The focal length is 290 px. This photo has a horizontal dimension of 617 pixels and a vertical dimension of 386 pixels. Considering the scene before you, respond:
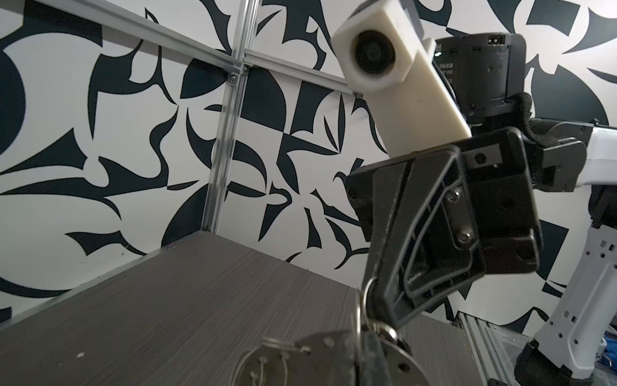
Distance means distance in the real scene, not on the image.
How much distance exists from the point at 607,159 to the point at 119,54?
2.246 ft

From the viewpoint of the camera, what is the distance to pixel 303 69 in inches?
28.05

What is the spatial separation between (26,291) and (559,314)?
786mm

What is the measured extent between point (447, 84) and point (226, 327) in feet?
1.656

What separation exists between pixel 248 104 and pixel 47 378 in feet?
1.992

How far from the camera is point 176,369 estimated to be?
1.424 feet

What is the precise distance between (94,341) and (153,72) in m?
0.423

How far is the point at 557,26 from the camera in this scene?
54.1cm

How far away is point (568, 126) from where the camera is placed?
0.210 meters

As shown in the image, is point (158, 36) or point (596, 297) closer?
point (596, 297)

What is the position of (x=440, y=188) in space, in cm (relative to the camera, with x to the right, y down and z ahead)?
(6.1, -0.2, 12.2)

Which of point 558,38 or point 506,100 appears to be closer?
point 506,100

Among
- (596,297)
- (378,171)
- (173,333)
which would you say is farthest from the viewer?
(173,333)

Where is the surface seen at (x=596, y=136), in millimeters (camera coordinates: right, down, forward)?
(272, -50, 227)

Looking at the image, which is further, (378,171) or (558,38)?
(558,38)

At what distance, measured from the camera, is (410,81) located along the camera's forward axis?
0.137m

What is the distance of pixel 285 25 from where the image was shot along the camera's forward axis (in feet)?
2.408

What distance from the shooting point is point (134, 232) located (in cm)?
66.2

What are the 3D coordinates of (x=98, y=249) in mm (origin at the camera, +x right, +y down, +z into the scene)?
(-375, 96, 596)

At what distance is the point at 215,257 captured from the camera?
0.716 m

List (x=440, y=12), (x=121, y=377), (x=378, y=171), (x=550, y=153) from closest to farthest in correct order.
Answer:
(x=378, y=171)
(x=550, y=153)
(x=121, y=377)
(x=440, y=12)

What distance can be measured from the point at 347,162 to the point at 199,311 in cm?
44.5

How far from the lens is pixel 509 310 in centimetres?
67.0
